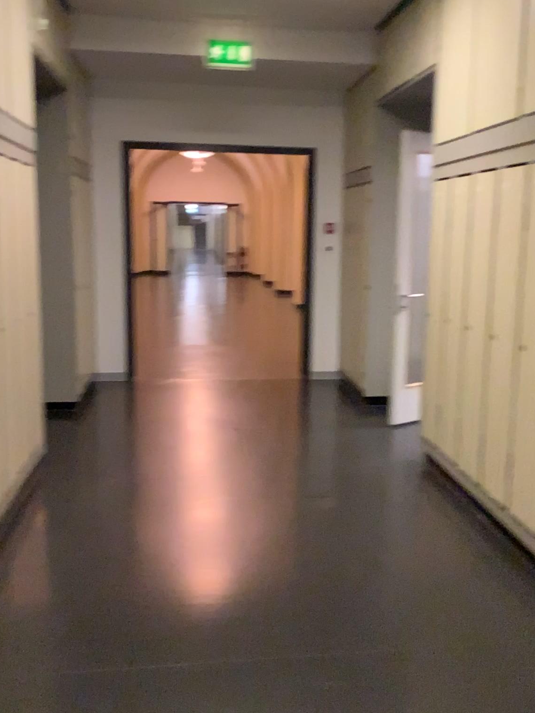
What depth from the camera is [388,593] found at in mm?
3035

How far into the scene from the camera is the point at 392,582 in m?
3.13

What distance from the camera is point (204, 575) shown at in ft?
10.4

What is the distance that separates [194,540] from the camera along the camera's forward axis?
11.6 ft

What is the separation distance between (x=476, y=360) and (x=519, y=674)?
1.60 meters

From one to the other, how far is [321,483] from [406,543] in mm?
894

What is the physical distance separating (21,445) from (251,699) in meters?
1.85

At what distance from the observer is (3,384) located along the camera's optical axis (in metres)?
3.53

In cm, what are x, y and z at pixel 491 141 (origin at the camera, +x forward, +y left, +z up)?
(349, -106, 102)

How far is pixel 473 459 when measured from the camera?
12.3 ft

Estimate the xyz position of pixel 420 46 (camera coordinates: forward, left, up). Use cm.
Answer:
(448, -93, 189)

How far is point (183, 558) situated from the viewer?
11.0 ft

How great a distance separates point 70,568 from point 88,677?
32.2 inches

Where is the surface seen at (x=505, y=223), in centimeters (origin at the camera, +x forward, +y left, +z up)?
(344, -111, 62)

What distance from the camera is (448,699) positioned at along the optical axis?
2.36 metres

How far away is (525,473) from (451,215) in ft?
4.68

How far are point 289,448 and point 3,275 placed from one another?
7.71 feet

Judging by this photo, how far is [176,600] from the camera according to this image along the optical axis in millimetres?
2962
